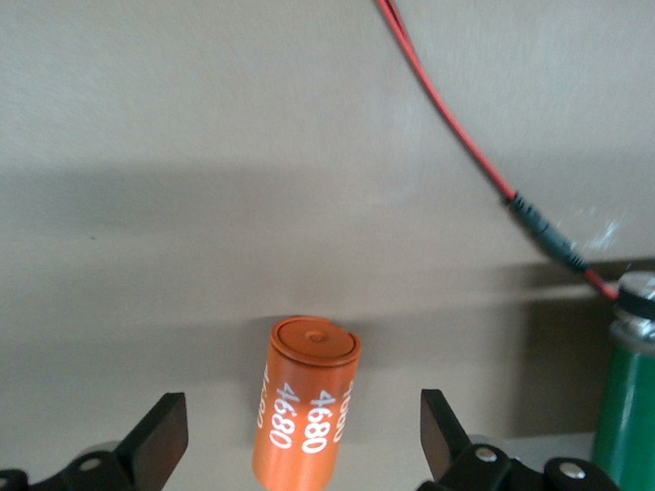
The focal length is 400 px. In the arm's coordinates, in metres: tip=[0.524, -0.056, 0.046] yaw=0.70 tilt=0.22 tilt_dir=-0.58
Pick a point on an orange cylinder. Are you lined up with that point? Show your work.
Orange cylinder: pixel (305, 404)
Going straight down, the gripper lands at: (305, 376)
Gap right in the picture ≈ 0.000 m
Gap up in the picture ≈ -0.014 m
Picture right, in the arm's axes = (cos(yaw), sin(yaw)) = (cos(0.70), sin(0.70)) = (0.765, 0.644)
Picture up, in the arm's axes = (-sin(yaw), cos(yaw)) = (-0.644, 0.765)
Move = gap right × picture right + gap up × picture up = 0.000 × (0.765, 0.644) + (-0.014) × (-0.644, 0.765) = (0.009, -0.011) m
Target = tip + move = (0.524, -0.056) + (0.009, -0.011) = (0.533, -0.067) m
Length of the move = √(0.009² + (-0.011)²) = 0.014 m
Lined up (within 0.02 m)? 0.014 < 0.02, so yes
